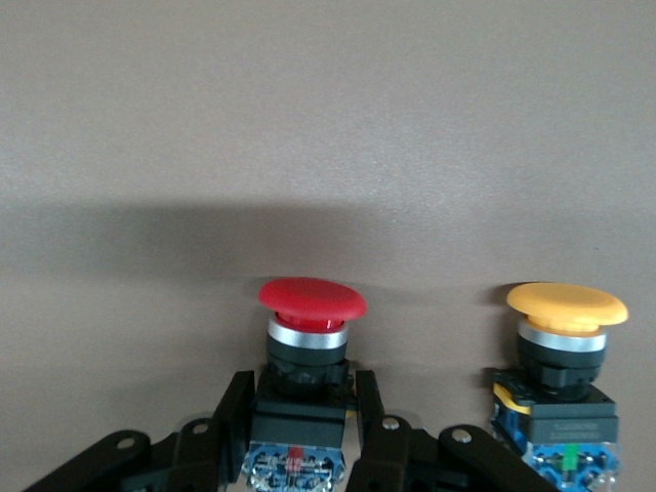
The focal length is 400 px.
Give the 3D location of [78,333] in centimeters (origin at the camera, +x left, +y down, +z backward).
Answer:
(10.0, 3.4, -15.6)

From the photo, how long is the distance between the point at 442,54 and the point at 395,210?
6.3cm

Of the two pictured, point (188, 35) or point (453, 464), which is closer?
point (453, 464)

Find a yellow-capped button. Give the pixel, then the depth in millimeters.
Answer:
[565,360], 138 millimeters

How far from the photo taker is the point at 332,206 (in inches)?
6.14

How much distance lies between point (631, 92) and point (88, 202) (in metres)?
0.218

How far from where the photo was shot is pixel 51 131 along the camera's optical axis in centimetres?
14.8

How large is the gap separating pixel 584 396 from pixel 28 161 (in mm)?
224

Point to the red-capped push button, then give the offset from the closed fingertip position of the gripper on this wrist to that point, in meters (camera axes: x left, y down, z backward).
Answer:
(311, 338), offset (-0.004, -0.029, 0.031)

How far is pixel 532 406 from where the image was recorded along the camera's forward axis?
0.457 ft

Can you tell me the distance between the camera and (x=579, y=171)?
0.523ft

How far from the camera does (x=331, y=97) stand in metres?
0.152

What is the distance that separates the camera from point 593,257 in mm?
163

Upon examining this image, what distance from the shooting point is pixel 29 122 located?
0.147m

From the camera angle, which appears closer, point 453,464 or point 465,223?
point 453,464

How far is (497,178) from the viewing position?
0.158 meters

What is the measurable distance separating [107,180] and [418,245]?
124 mm

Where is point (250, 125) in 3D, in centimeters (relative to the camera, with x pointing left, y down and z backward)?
(3.0, -4.7, -15.2)
